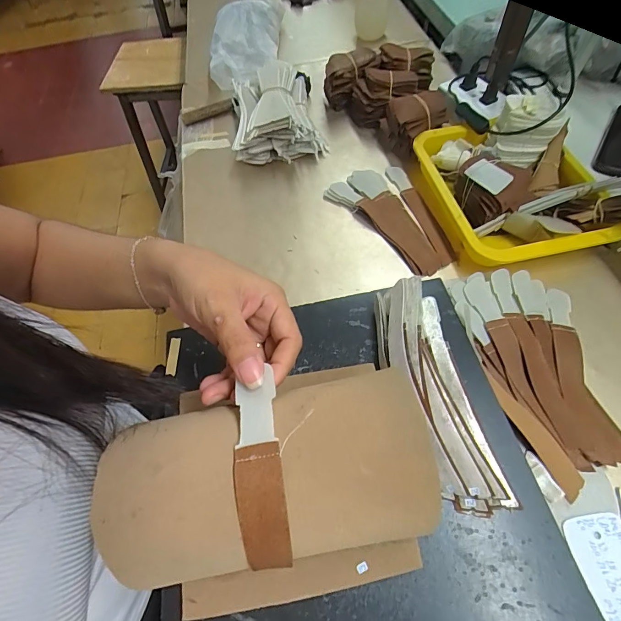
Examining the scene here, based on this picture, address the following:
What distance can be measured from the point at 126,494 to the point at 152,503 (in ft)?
0.05

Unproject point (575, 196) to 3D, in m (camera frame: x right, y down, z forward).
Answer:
(0.332, -0.142, 0.455)

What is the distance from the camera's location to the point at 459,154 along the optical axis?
53.3 centimetres

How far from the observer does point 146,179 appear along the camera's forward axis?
1.57 meters

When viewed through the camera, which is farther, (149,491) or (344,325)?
(344,325)

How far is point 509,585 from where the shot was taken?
0.26 m

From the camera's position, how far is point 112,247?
29.5 centimetres

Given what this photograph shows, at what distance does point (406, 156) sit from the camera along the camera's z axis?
0.57 m

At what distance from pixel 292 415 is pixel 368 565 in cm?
14.2

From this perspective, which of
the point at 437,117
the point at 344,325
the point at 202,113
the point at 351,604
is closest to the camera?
the point at 351,604

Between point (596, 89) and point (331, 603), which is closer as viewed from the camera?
point (331, 603)

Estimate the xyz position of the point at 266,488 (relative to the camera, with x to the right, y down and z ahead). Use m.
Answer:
(-0.022, 0.091, 0.186)

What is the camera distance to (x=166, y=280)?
0.26m

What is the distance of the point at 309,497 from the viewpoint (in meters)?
0.19

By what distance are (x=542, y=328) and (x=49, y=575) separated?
0.45 metres

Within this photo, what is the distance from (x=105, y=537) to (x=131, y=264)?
0.599 feet

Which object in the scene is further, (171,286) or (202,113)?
(202,113)

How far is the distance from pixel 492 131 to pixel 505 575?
1.734 ft

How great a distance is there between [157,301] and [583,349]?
1.397 feet

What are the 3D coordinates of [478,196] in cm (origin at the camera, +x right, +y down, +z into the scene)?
(20.8, -14.1, 45.0)

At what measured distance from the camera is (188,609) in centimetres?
25.8

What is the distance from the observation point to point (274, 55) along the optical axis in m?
0.67

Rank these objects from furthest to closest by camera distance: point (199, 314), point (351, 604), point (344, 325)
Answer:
1. point (344, 325)
2. point (351, 604)
3. point (199, 314)
